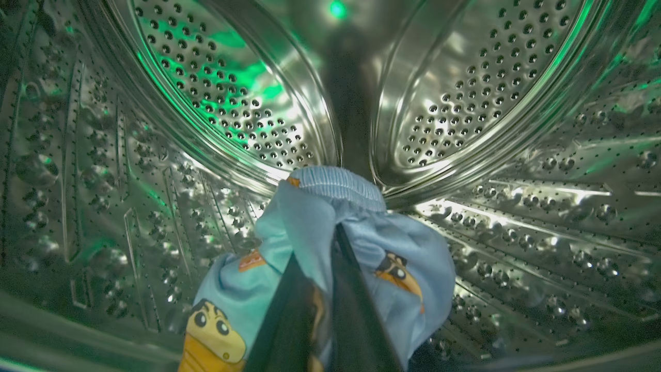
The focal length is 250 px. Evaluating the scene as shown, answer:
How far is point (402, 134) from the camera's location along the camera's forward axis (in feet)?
1.12

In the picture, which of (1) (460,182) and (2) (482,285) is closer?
(2) (482,285)

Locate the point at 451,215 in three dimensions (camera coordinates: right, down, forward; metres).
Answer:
(0.162, 0.047, 0.335)

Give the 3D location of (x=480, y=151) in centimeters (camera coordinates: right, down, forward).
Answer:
(20.3, -3.8, 33.8)

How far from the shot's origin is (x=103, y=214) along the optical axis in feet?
0.77

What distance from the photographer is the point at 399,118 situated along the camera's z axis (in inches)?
12.60

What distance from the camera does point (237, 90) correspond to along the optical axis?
0.34 metres

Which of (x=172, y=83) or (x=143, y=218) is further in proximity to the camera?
(x=172, y=83)

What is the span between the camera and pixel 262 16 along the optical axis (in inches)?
10.34

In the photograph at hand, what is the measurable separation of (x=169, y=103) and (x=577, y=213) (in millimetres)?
481

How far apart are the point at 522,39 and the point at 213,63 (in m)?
0.35

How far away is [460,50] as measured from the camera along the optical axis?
10.50 inches

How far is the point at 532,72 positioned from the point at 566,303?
0.24m

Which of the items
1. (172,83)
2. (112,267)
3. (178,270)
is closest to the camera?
(112,267)

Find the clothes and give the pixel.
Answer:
(403, 243)

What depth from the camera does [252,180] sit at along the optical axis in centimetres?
40.5

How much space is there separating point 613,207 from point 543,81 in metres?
0.15

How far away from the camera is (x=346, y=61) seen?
278 millimetres
